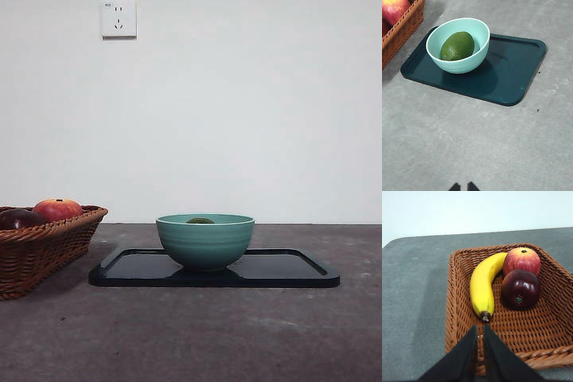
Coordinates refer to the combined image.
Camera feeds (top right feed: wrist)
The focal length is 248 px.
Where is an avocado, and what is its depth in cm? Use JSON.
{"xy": [456, 46], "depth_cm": 44.5}
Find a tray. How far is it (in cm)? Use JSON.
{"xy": [507, 71], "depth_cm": 46.6}
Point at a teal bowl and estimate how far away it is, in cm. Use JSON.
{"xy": [458, 62], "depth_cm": 42.3}
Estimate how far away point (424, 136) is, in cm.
42.9
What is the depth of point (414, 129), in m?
0.440
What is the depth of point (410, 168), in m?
0.400
